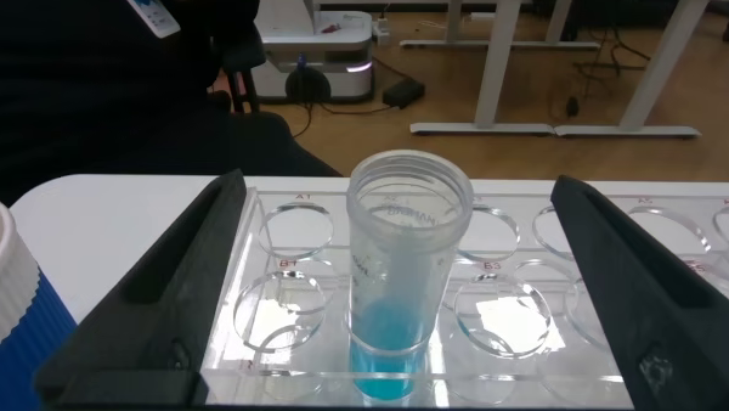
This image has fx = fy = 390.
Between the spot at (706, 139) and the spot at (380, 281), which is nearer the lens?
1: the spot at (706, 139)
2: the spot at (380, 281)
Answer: 2
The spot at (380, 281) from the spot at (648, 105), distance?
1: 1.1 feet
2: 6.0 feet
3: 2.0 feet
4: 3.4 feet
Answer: 2
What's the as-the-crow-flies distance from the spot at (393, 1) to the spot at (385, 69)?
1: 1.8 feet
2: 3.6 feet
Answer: 2
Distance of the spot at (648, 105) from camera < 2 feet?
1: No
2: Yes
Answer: 1
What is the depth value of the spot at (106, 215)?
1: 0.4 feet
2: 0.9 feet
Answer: 2
